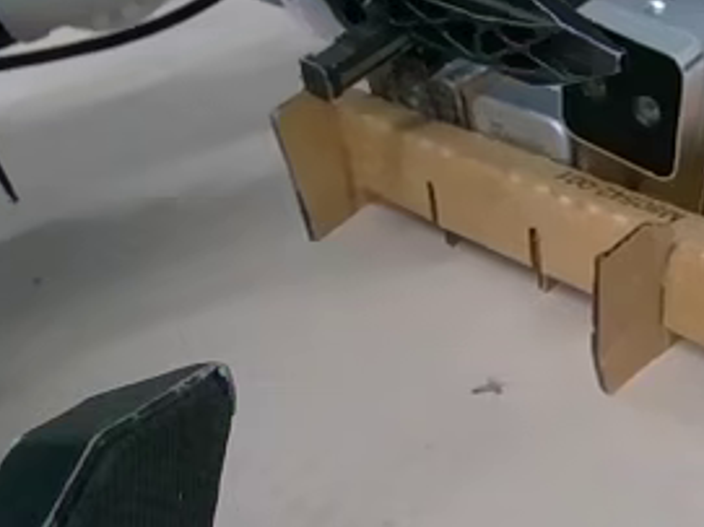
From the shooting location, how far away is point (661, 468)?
24.9 cm

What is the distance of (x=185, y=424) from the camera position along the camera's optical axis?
0.301ft

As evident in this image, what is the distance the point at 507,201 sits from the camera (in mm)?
300

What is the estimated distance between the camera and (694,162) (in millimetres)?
275

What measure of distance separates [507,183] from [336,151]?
0.268ft

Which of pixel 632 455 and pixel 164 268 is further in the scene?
pixel 164 268

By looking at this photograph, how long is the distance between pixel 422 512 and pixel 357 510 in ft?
0.06

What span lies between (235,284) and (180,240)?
39 mm

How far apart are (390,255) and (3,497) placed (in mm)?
278

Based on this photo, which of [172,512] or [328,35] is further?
[328,35]

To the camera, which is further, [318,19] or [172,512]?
[318,19]

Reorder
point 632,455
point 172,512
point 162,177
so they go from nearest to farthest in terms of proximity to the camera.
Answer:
point 172,512, point 632,455, point 162,177

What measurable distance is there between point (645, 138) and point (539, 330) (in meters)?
0.07

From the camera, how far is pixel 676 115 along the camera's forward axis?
0.26m

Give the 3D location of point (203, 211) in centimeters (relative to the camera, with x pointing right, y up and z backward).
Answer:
(-5.4, 1.9, -39.4)

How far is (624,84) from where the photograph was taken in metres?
0.26

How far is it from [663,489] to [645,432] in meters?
0.02

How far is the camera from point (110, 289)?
1.205ft

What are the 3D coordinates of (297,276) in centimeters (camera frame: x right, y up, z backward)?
(-1.7, -0.4, -34.9)

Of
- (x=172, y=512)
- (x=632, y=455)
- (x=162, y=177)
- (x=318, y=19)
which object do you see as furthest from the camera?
(x=162, y=177)

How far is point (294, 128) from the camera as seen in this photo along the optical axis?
0.35 metres

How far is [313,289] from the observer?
0.34 metres

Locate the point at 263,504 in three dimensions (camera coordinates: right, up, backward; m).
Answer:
(-0.023, -0.064, -0.274)
